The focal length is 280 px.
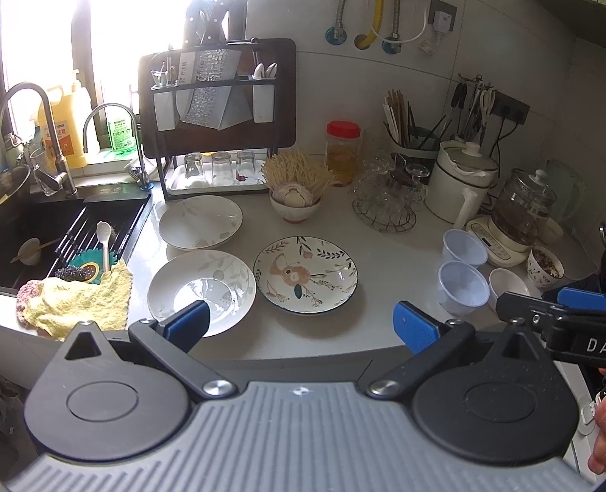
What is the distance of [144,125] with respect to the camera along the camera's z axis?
59.3 centimetres

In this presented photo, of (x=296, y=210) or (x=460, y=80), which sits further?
(x=460, y=80)

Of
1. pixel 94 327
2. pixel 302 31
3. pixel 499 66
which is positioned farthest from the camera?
pixel 499 66

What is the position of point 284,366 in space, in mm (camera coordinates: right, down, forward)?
(-27, 200, 406)

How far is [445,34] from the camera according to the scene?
1.947ft

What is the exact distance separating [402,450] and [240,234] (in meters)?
0.585

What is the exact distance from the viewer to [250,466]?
0.036 meters

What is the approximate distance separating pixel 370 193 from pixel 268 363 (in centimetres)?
42.2

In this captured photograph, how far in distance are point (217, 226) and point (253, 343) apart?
0.293 meters

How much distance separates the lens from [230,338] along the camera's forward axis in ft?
1.368

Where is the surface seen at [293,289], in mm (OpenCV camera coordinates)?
(-15, 91, 493)

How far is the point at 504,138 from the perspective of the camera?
0.835m

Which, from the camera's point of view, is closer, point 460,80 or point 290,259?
point 290,259

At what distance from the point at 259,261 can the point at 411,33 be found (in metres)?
0.724

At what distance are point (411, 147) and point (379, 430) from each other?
2.649 ft

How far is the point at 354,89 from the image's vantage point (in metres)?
0.706

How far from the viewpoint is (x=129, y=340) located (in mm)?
81

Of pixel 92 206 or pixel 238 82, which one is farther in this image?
pixel 92 206

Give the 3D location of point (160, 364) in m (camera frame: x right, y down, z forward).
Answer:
(-0.040, 0.036, 0.068)

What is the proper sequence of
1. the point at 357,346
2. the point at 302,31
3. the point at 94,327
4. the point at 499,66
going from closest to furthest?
the point at 94,327 < the point at 357,346 < the point at 302,31 < the point at 499,66

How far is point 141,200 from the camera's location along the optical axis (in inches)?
26.75

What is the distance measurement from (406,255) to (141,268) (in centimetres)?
55.9

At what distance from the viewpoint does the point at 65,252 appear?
553 mm
